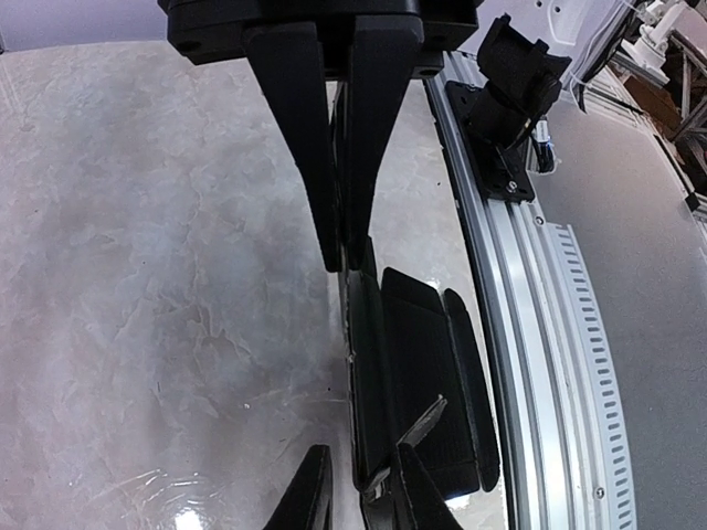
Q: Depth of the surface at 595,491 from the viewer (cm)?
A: It's roughly 25.0 cm from the lens.
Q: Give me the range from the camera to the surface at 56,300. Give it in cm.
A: Depth: 23.6 cm.
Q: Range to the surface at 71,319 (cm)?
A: The depth is 23.3 cm.
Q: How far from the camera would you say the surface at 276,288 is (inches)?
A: Close to 11.3 in.
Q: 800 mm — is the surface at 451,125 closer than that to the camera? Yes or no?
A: Yes.
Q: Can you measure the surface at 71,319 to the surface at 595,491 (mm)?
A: Looks like 443 mm.
